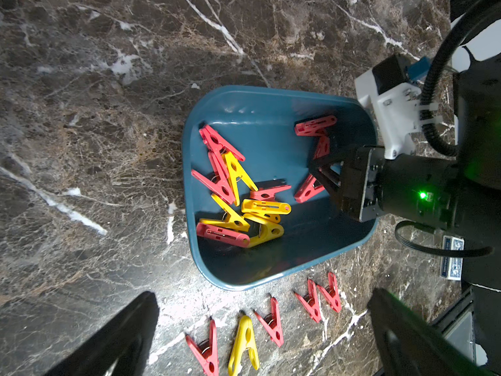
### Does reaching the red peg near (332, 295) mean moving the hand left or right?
Right, I think.

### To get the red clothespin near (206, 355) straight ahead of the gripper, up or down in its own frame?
In gripper coordinates, pointing straight at the red clothespin near (206, 355) requires the gripper to move down.

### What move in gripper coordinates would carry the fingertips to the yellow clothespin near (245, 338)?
Measured from the fingertips in the gripper's frame, the yellow clothespin near (245, 338) lies 0.7 inches to the left, 7.0 inches down and 3.2 inches forward.

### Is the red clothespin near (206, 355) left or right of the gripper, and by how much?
Roughly 2.2 inches to the left for the red clothespin near (206, 355).

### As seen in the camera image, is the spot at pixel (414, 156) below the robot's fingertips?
No.

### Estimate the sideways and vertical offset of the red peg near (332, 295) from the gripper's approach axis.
In the gripper's frame, pointing the fingers straight at the red peg near (332, 295) calls for a shift of 4.2 inches to the right and 8.2 inches down.

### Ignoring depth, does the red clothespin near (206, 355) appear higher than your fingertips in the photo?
No.

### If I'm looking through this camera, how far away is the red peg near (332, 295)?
Close to 12.8 inches.

